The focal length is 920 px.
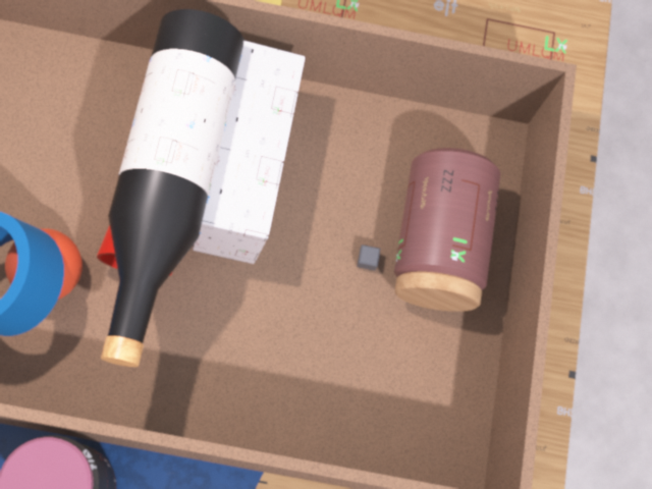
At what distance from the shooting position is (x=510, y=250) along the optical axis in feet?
2.975

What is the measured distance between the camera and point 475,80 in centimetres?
88.1

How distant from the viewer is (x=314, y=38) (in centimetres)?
85.7

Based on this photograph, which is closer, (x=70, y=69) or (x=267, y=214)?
(x=267, y=214)

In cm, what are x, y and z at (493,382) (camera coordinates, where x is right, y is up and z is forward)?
(15.9, -13.1, 86.8)

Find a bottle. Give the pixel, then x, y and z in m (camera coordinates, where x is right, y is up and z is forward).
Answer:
(168, 166), at (-0.127, 0.063, 0.738)

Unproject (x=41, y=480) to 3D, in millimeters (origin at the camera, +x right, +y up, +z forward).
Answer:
(-215, -178, 692)

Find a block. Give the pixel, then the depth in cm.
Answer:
(368, 257), 87.4 cm

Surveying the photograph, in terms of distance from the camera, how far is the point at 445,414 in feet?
2.808

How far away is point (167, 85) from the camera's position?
76.1 cm

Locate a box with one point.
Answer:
(251,154)

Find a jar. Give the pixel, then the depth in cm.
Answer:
[447,229], 81.7 cm

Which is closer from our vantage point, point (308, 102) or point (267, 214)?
point (267, 214)

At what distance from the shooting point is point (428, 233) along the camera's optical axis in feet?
2.692

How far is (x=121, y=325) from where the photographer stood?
719 millimetres

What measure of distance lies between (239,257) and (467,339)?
0.756ft

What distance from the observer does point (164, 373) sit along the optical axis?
0.845 m

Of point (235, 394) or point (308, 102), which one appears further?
point (308, 102)

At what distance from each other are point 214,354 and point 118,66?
0.310 m

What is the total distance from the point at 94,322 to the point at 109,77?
250 millimetres

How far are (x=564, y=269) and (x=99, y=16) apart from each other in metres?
0.519
